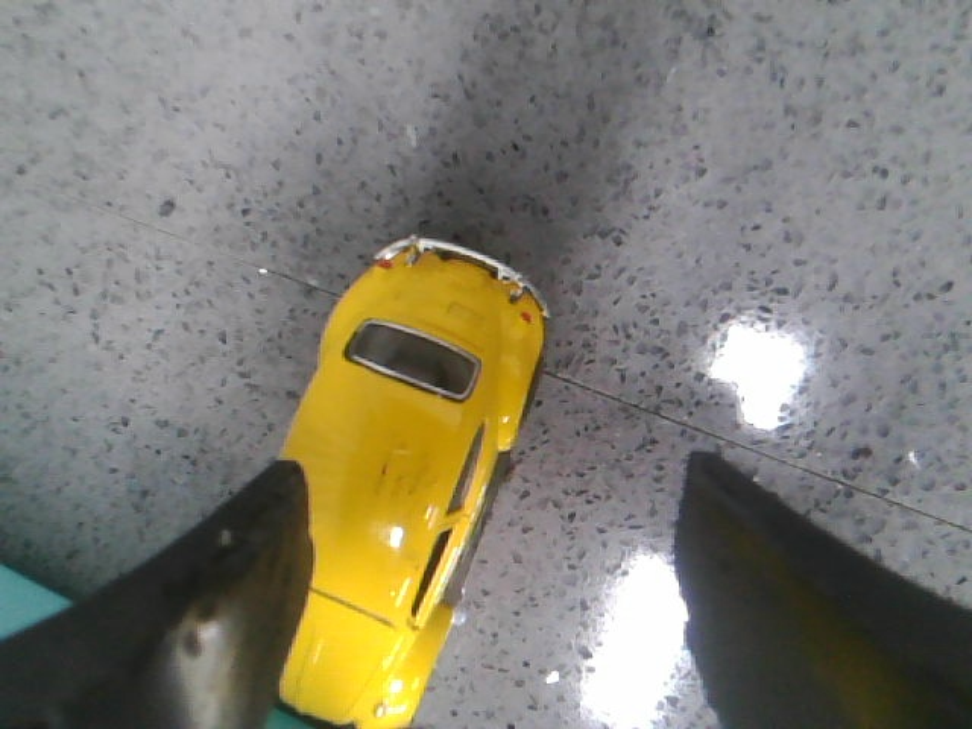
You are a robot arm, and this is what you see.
Which way and how far, on each of its three axes, should the hand travel to reach the yellow beetle in centimeters? No need to be exact. Write numbers in words.
Answer:
left: one centimetre / up: one centimetre / forward: three centimetres
